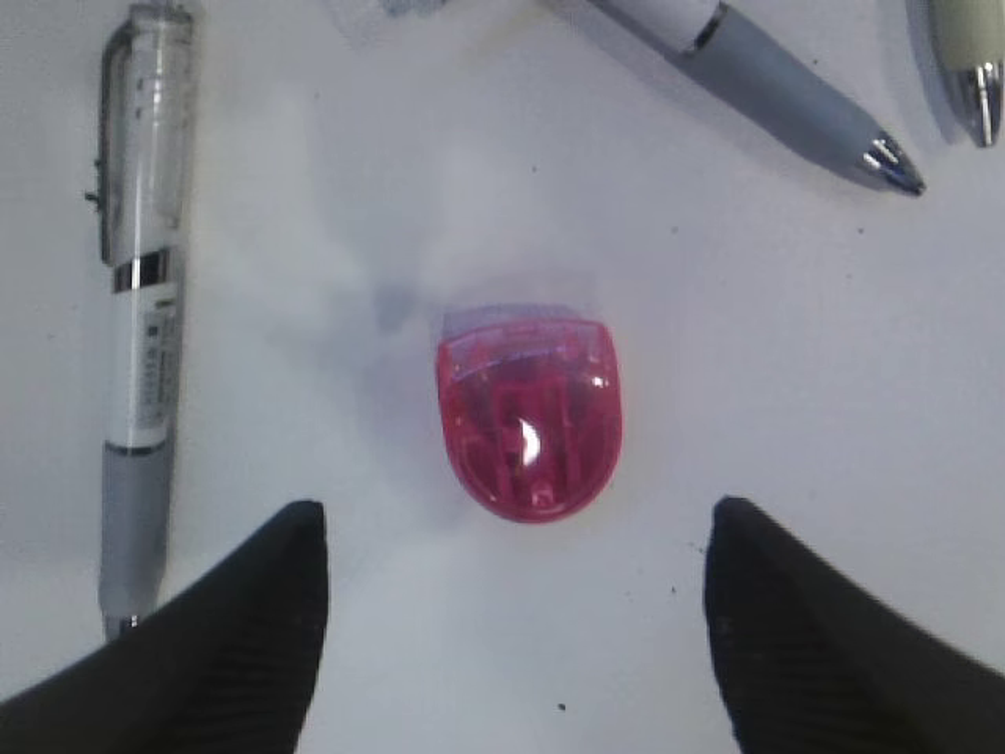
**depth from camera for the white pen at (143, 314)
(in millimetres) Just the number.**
151

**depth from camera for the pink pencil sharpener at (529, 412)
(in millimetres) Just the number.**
153

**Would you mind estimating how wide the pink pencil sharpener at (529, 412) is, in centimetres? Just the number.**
3.6

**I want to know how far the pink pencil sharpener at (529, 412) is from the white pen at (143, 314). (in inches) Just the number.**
3.1

